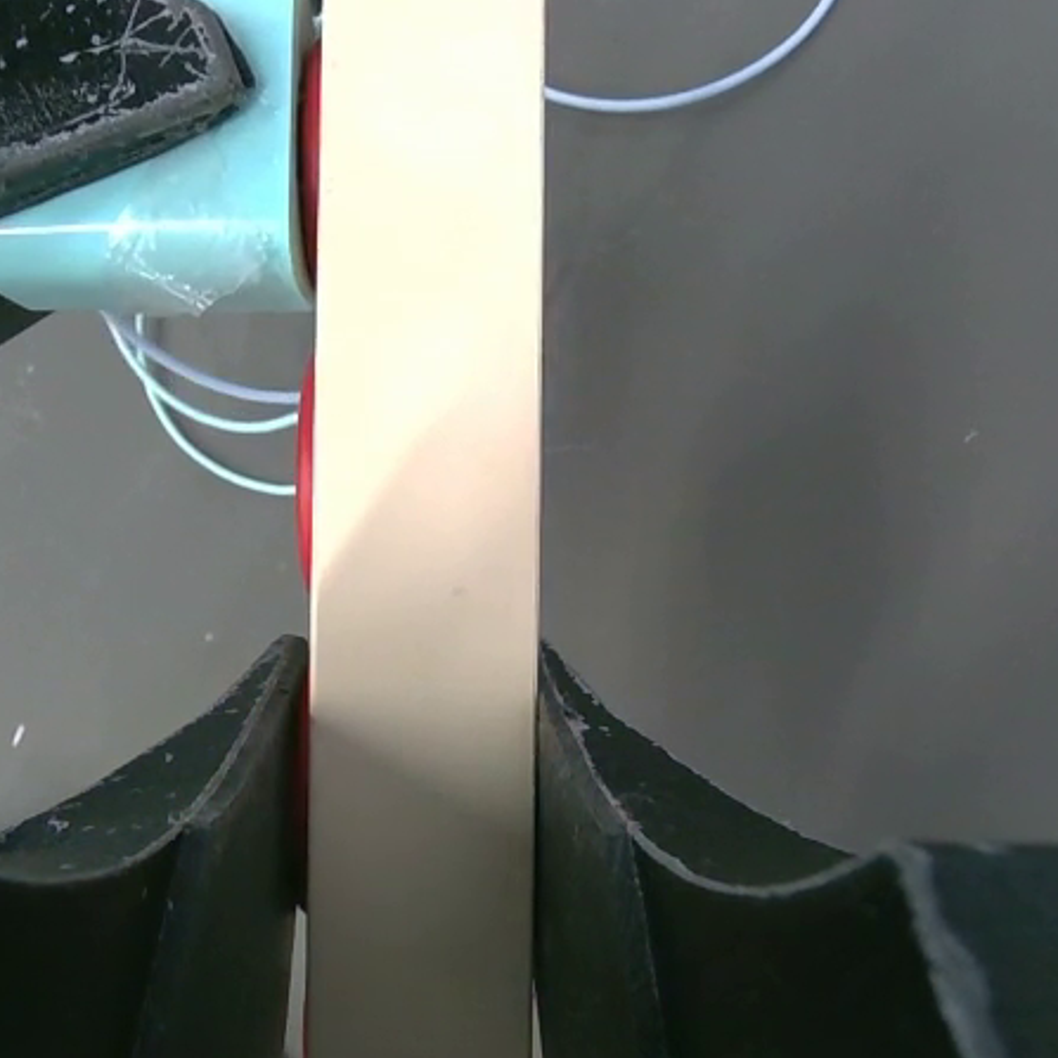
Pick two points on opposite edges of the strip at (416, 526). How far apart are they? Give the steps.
Real span ≈ 2.8 cm
Edges: (316, 526), (538, 528)
Span in pixels = √((538 − 316)² + (528 − 526)²) = 222 px
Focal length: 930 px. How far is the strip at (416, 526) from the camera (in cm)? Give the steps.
Depth = focal length × real span ÷ span in pixels = 930 × 2.8 ÷ 222 = 11.7 cm
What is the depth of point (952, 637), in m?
0.210
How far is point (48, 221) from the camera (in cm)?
11.8
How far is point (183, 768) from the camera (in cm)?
9.3
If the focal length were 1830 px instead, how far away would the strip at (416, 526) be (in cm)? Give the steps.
Depth = focal length × real span ÷ span in pixels = 1830 × 2.8 ÷ 222 = 23.1 cm
